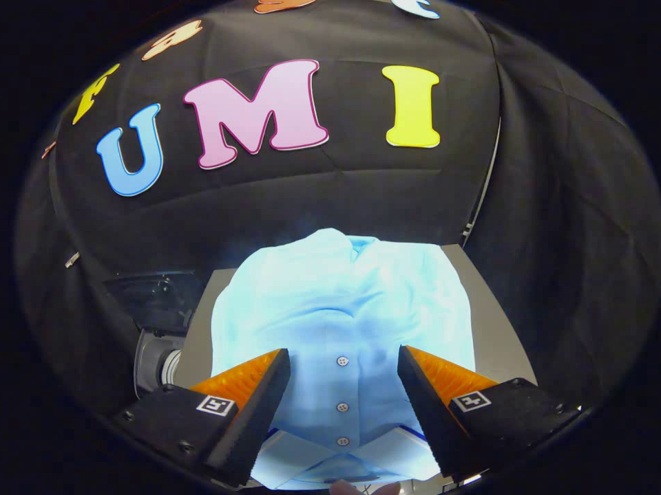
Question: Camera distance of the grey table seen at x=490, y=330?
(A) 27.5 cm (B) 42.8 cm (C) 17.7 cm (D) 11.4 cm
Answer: (C) 17.7 cm

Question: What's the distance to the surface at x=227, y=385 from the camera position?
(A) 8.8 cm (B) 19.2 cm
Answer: (A) 8.8 cm

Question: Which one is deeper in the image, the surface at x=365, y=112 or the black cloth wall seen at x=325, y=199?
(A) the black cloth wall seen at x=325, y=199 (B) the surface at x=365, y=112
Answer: (A) the black cloth wall seen at x=325, y=199

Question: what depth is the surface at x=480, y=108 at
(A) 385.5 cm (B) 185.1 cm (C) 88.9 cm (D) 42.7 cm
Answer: (D) 42.7 cm

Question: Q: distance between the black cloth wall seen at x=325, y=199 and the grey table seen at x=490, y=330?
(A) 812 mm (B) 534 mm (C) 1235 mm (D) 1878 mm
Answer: (B) 534 mm

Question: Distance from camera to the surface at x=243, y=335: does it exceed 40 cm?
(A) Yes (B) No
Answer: (B) No

